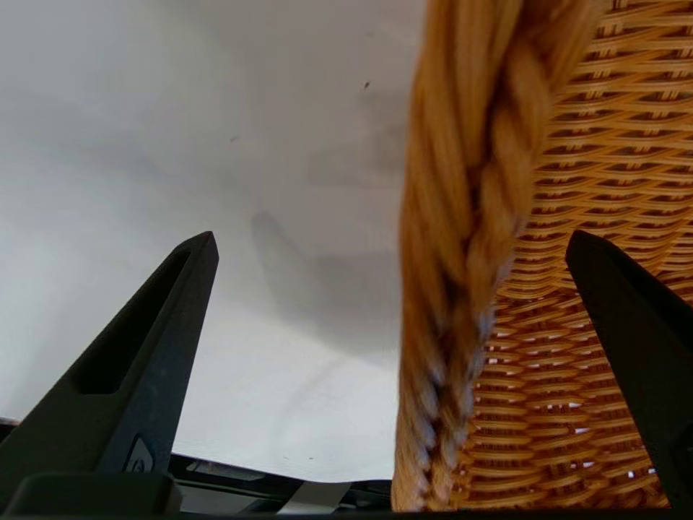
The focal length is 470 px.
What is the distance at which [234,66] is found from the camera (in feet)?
0.428

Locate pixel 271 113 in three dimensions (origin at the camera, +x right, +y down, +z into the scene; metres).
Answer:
(-0.022, -0.044, 0.141)

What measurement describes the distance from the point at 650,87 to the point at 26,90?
184 millimetres

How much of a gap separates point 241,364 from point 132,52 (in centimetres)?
14.0

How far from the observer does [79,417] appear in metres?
0.069

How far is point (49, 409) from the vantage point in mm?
71

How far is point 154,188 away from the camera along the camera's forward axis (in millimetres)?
152

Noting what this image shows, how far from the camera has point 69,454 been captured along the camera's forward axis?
64 millimetres

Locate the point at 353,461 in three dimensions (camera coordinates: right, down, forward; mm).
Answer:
(5, 133, 305)

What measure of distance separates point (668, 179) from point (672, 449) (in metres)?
0.129

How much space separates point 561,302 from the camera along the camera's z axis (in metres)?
0.200

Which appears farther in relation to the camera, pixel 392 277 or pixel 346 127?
pixel 392 277

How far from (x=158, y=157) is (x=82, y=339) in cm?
9.4

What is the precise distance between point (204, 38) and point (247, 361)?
14.1 centimetres

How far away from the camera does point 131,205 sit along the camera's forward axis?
6.08 inches

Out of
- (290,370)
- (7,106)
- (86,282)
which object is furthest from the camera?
(290,370)

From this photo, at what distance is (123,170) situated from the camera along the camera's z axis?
0.146 metres

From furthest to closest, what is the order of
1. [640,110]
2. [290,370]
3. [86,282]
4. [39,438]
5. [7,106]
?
[290,370], [86,282], [640,110], [7,106], [39,438]

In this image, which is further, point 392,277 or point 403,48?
point 392,277

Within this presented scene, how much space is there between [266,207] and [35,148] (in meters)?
0.069

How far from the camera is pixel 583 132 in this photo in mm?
153

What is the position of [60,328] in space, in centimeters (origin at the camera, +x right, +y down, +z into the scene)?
(-11.3, 2.7, 18.7)

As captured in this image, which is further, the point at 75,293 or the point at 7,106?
the point at 75,293
